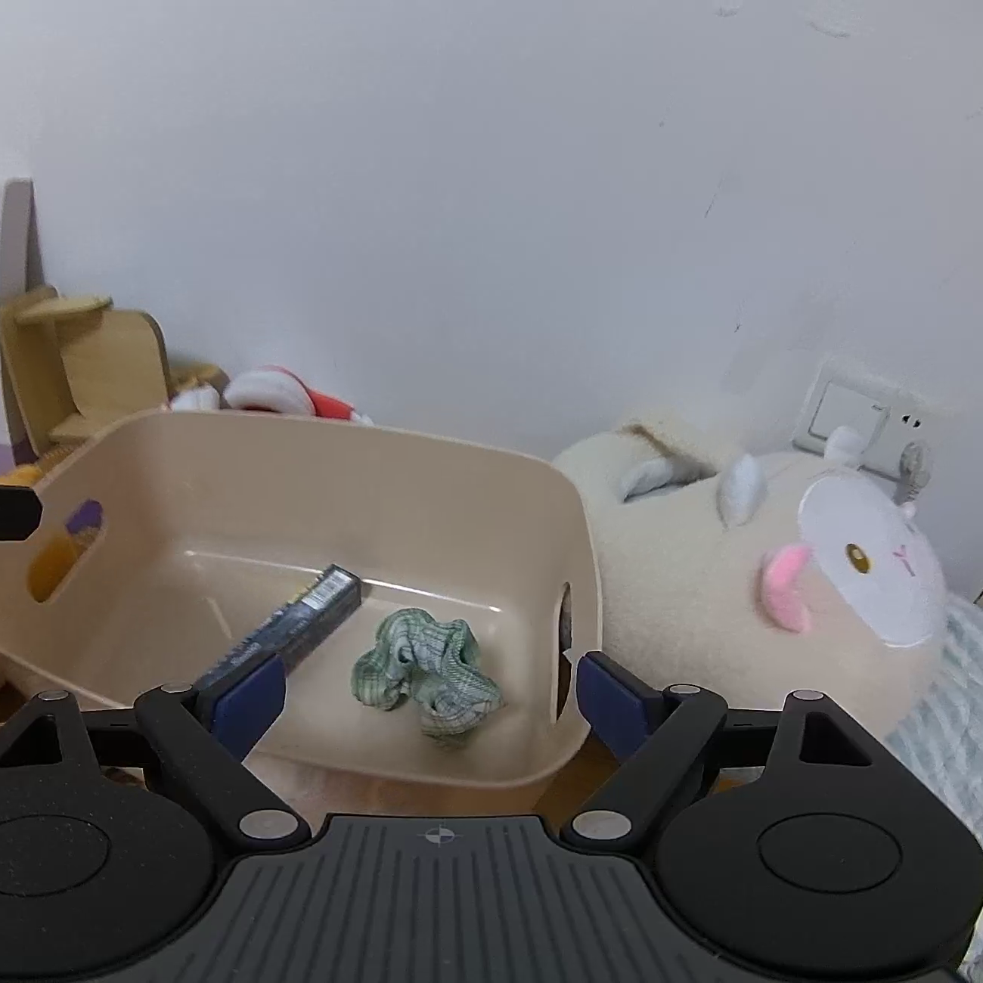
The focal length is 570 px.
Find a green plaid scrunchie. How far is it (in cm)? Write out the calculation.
Pixel: (426, 674)
Opposite edges: (373, 642), (501, 705)
Size in the image = sqrt((501 - 373)^2 + (705 - 642)^2) = 143 px
Actual size ≈ 7.3 cm
Depth = focal length * actual size / size in the image = 570 * 7.3 / 143 = 29.1 cm
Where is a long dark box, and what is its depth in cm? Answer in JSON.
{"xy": [298, 628], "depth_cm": 32.4}
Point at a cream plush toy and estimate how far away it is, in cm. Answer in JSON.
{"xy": [782, 575], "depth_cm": 20.7}
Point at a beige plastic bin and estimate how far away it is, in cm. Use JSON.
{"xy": [320, 454], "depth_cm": 33.5}
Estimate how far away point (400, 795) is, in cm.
17.3
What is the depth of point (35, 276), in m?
0.462
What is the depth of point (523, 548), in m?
0.331
